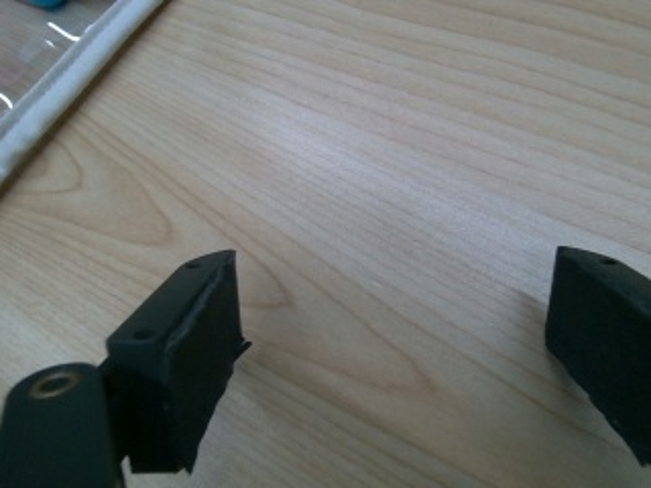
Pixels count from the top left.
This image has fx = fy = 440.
(1) At what distance from the camera does pixel (11, 208) appear? Use centimeters. Answer in a sentence.
Solution: In camera coordinates, pixel (11, 208) has a depth of 13.7 cm.
(2) what is distance between pixel (611, 78) and pixel (277, 137)
Use centimeters. Answer in a sentence.
Solution: The segment joining pixel (611, 78) and pixel (277, 137) has a length of 10.1 cm.
(3) Looking at this photo, what's the depth of pixel (253, 125)? Use centimeters. Answer in a sentence.
Solution: The estimated depth of pixel (253, 125) from the camera is 13.7 cm.
(4) Please estimate how far pixel (129, 78) lies from pixel (310, 255). Use centimeters. Answer in a sentence.
Solution: The segment joining pixel (129, 78) and pixel (310, 255) has a length of 9.2 cm.
(5) Find the distance between pixel (310, 255) and the camera. Use centimeters. Answer in a sentence.
Solution: The image puts pixel (310, 255) at a depth of 11.7 cm.
(6) Please report the distance between the lens and pixel (277, 137). Use centimeters. Answer in a sentence.
Solution: Measured from the camera, pixel (277, 137) is 13.4 cm away.
(7) What depth would a depth sensor at the camera report for pixel (611, 78)? Use centimeters. Answer in a sentence.
Solution: The distance from the camera to pixel (611, 78) comes out to 12.6 cm.
